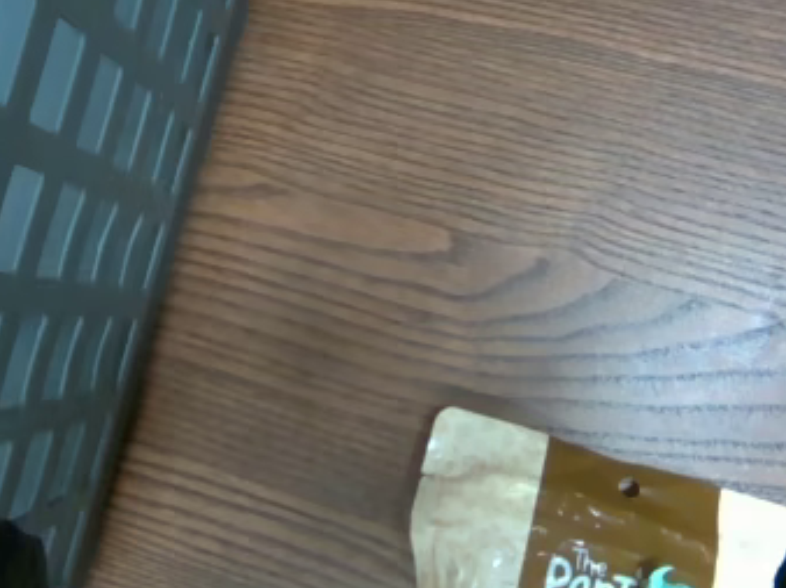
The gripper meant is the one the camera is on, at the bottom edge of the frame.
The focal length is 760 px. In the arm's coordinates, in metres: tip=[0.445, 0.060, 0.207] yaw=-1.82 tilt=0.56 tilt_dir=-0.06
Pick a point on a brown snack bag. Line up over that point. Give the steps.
Brown snack bag: at (549, 521)
Going straight down, the gripper lands at: (456, 436)
Error right in the picture ≈ 0.034 m
Error up in the picture ≈ -0.028 m
Picture right, in the arm's axes = (cos(yaw), sin(yaw)) = (cos(-1.82), sin(-1.82)) = (-0.247, -0.969)
Picture up, in the arm's axes = (-sin(yaw), cos(yaw)) = (0.969, -0.247)
Move = error right × picture right + error up × picture up = 0.034 × (-0.247, -0.969) + (-0.028) × (0.969, -0.247) = (-0.036, -0.026) m
New position = tip + move = (0.445, 0.060) + (-0.036, -0.026) = (0.409, 0.034) m
Length of the move = √((-0.036)² + (-0.026)²) = 0.044 m
Already lined up (within 0.02 m)? 0.044 ≥ 0.02, so no
